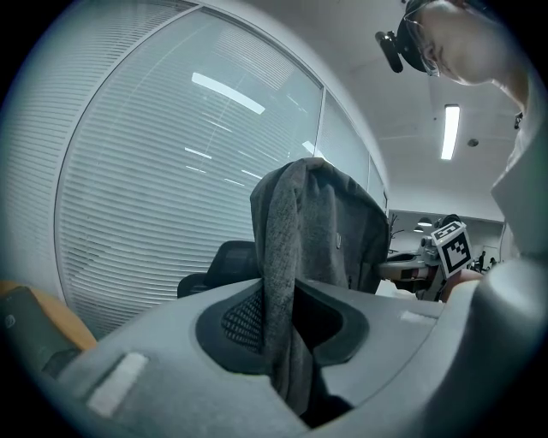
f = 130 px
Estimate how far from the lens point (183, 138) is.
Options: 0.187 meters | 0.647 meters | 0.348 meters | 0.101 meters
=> 0.348 meters
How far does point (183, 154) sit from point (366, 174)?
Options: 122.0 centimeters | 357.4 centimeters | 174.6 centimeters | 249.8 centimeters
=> 174.6 centimeters
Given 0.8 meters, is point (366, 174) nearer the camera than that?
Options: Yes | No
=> No
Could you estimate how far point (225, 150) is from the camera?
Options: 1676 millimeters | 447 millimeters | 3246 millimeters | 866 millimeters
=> 447 millimeters
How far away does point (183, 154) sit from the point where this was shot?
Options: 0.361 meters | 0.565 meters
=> 0.361 meters
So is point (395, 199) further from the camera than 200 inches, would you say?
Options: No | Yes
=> No
